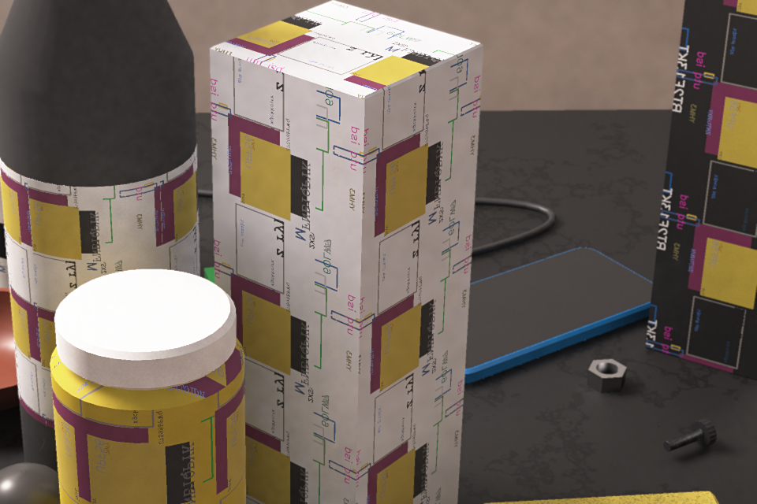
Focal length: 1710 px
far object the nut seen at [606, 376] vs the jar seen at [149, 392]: nut
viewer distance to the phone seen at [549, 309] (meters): 0.85
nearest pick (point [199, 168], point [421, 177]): point [421, 177]
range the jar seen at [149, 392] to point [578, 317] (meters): 0.32
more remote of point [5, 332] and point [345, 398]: point [5, 332]
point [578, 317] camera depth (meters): 0.84
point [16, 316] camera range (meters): 0.68
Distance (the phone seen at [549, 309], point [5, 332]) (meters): 0.26
